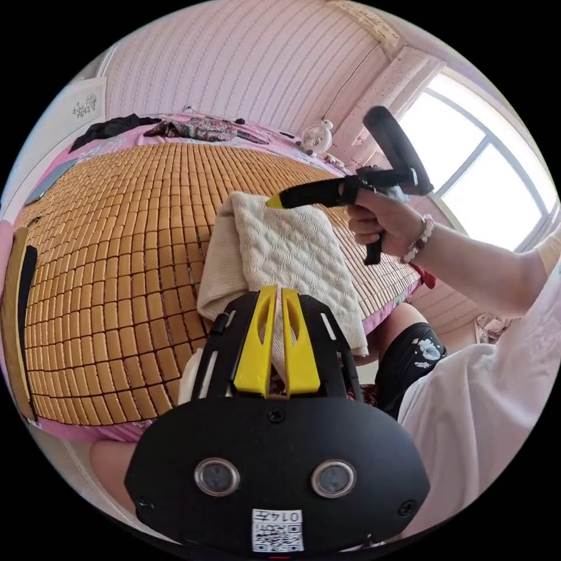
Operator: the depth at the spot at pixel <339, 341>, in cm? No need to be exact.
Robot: 8 cm.
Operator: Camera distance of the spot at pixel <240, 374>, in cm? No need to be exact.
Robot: 6 cm.
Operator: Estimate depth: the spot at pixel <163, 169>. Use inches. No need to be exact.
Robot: 12 in.
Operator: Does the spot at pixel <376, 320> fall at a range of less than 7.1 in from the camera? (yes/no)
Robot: No.
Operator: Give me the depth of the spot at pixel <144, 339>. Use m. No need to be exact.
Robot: 0.14 m.
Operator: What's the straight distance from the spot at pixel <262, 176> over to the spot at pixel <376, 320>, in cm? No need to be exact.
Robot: 52 cm.
